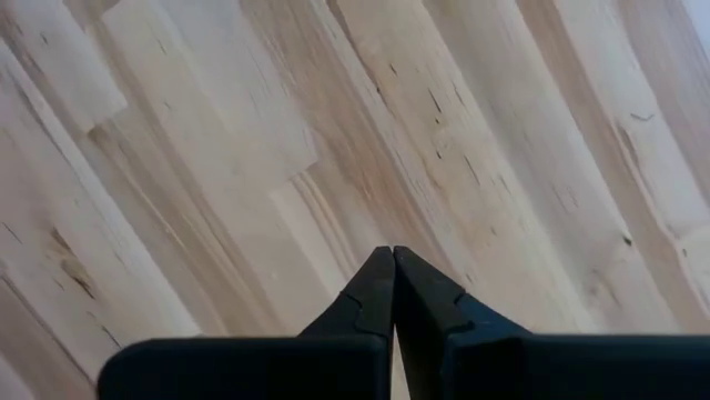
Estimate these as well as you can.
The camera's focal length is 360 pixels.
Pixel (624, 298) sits 8.7 in from the camera.
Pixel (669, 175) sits 8.2 in from the camera.
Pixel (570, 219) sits 8.5 in from the camera.
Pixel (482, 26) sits 7.9 in from the camera.
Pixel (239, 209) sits 8.8 in from the camera.
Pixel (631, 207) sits 8.4 in from the camera.
